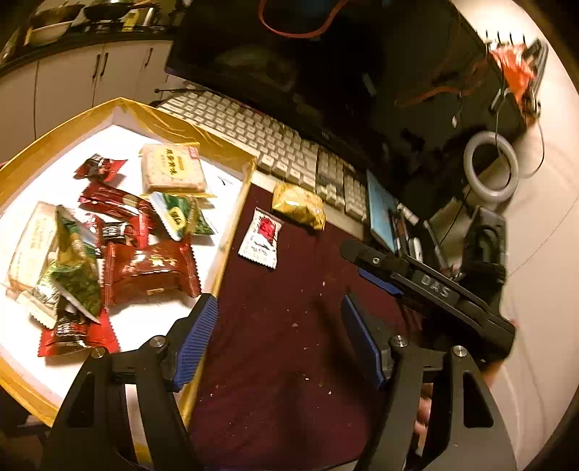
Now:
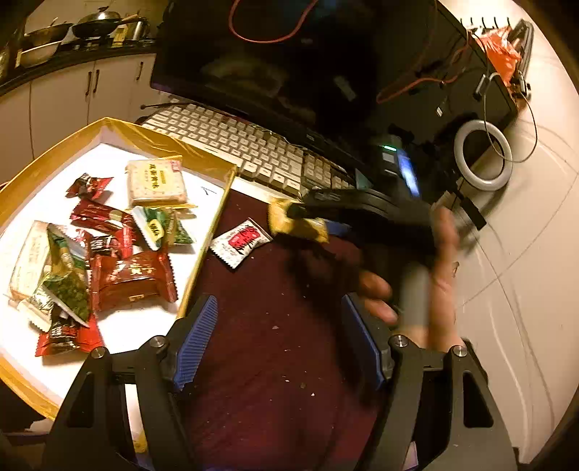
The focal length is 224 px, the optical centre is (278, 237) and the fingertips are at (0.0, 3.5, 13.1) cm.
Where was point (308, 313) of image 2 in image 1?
[322, 311]
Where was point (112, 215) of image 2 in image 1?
[126, 200]
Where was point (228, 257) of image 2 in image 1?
[250, 251]
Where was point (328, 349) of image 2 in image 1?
[339, 348]
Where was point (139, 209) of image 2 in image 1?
[158, 195]
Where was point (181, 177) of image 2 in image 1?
[200, 165]
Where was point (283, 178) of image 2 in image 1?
[299, 173]
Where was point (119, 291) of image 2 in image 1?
[137, 284]
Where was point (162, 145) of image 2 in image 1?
[179, 131]
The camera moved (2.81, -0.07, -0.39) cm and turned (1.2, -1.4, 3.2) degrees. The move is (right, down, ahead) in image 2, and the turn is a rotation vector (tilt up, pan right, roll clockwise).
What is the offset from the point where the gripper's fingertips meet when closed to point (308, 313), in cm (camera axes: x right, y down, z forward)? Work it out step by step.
Match in image 1: (322, 311)
Lens distortion: too large to triangulate
Depth by eye ≈ 23.1 cm
Right of the camera ≈ 3.2 cm
Down from the camera ≈ 8.2 cm
From the fingertips = (right, down, depth) - fingertips = (3.2, 8.2, 23.1) - (0.0, 3.5, 13.1) = (3.2, 4.7, 10.0) cm
Between the fingers? no
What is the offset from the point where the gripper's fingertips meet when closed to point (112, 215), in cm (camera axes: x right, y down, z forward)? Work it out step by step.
Match in image 1: (126, 200)
Lens distortion: too large to triangulate
Depth by eye ≈ 17.4 cm
Right of the camera ≈ -16.4 cm
Down from the camera ≈ -2.2 cm
From the fingertips = (right, down, depth) - fingertips = (-16.4, -2.2, 17.4) - (0.0, 3.5, 13.1) = (-16.4, -5.7, 4.3) cm
Between the fingers? no
